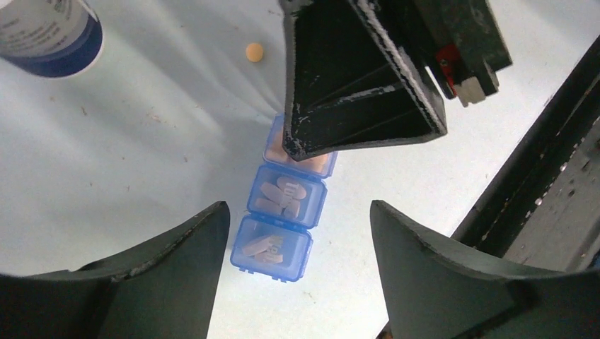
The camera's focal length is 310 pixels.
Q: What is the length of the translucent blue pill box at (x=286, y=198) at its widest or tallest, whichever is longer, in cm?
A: about 3.9 cm
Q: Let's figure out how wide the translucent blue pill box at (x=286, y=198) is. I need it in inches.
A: about 1.1 in
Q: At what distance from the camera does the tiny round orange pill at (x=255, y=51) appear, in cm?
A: about 18.5 cm
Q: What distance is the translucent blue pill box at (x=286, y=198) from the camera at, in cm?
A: about 16.4 cm
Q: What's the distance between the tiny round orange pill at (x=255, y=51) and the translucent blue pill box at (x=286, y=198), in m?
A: about 0.093 m
